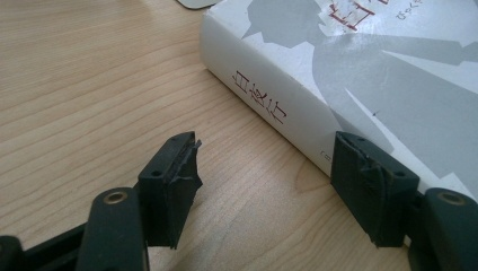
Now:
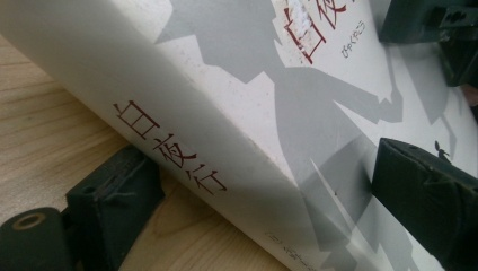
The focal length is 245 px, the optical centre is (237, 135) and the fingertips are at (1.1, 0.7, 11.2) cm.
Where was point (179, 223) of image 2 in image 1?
[315, 183]
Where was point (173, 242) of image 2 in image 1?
[312, 197]
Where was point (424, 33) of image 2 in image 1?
out of view
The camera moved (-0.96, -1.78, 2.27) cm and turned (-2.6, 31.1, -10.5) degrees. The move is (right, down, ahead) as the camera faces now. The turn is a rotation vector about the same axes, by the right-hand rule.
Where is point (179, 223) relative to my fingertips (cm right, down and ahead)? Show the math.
In image 1: (315, 183)
Lens distortion: small
Without the rotation = (315, 183) rotated by (2.6, -31.1, 10.5) degrees = (170, 172)
Parallax in y = 172 - 223 = -51 px
Pixels from centre = 172 - 135 = 37 px
Depth = (focal length × move down - pixels from centre × move ahead) / parallax = (245 × (-1.78) - 37 × 2.27) / (-51) = (-436.1 - 83.99) / (-51) = -520.09 / (-51) = 10.2 cm
Right of the camera = (x - centre x) × depth / focal length = (179 - 237) × 10.2 / 245 = -2.4 cm
Down from the camera = (y - centre y) × depth / focal length = (223 - 135) × 10.2 / 245 = 3.7 cm
From the fingertips = (right, down, depth) - fingertips = (-2.4, 3.7, 10.2) - (1.1, 0.7, 11.2) = (-3.5, 3.0, -1.0) cm
Between the fingers? no
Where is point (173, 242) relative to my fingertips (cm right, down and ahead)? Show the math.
In image 1: (312, 197)
Lens distortion: small
Without the rotation = (312, 197) rotated by (2.6, -31.1, 10.5) degrees = (165, 185)
Parallax in y = 185 - 242 = -57 px
Pixels from centre = 185 - 135 = 50 px
Depth = (focal length × move down - pixels from centre × move ahead) / parallax = (245 × (-1.78) - 50 × 2.27) / (-57) = (-436.1 - 113.5) / (-57) = -549.6 / (-57) = 9.6 cm
Right of the camera = (x - centre x) × depth / focal length = (173 - 237) × 9.6 / 245 = -2.5 cm
Down from the camera = (y - centre y) × depth / focal length = (242 - 135) × 9.6 / 245 = 4.2 cm
From the fingertips = (right, down, depth) - fingertips = (-2.5, 4.2, 9.6) - (1.1, 0.7, 11.2) = (-3.6, 3.5, -1.6) cm
Between the fingers? no
